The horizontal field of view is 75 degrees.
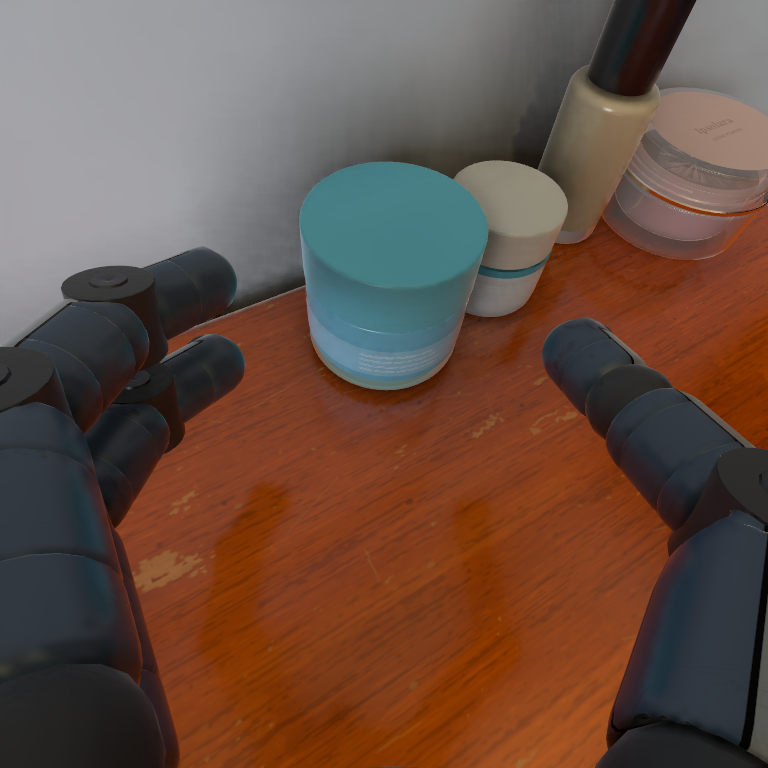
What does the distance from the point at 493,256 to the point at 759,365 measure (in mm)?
126

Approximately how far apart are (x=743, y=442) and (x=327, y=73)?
0.534 feet

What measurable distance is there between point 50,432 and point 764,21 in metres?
0.39

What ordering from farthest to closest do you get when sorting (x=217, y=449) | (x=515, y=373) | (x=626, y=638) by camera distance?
(x=515, y=373) > (x=217, y=449) > (x=626, y=638)

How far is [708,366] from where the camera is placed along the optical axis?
0.683 feet

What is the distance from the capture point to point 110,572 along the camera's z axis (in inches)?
2.03

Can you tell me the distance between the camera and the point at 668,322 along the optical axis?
22.0 cm

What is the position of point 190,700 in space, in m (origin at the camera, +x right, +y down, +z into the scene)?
(-0.052, 0.085, 0.134)

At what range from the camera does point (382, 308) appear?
0.15m

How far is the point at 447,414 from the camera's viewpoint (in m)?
0.19

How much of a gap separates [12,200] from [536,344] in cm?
18.7

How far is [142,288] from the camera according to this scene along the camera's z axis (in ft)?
0.31

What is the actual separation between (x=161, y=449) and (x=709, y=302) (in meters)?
0.24

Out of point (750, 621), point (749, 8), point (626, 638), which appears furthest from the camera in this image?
point (749, 8)

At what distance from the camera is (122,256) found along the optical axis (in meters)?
0.18

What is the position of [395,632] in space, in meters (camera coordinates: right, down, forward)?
(0.003, 0.073, 0.146)

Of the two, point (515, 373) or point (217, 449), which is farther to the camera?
point (515, 373)

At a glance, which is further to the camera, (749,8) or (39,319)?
(749,8)

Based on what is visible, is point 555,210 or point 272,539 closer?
point 272,539

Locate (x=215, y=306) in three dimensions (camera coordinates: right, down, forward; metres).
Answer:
(-0.038, -0.017, 0.112)

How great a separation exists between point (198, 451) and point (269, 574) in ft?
0.16

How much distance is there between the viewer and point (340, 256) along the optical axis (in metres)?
0.15

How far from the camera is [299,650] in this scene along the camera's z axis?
0.467 feet
